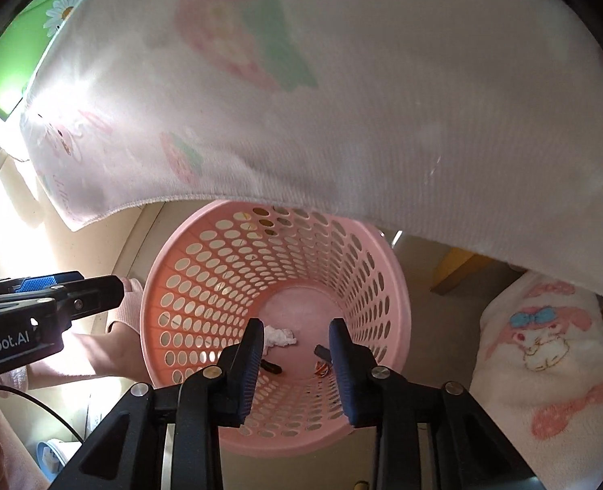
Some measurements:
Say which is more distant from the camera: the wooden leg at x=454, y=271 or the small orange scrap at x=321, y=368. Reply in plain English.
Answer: Between the wooden leg at x=454, y=271 and the small orange scrap at x=321, y=368, the more distant from the lens is the small orange scrap.
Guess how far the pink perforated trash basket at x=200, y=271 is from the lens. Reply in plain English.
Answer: The distance from the camera to the pink perforated trash basket at x=200, y=271 is 27.8 cm.
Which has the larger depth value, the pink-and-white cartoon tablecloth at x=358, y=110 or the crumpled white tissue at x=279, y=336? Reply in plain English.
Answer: Of the pink-and-white cartoon tablecloth at x=358, y=110 and the crumpled white tissue at x=279, y=336, the one with the larger depth is the crumpled white tissue.
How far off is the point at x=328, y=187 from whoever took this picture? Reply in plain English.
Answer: The distance between the camera and the point at x=328, y=187 comes out to 7.9 cm.
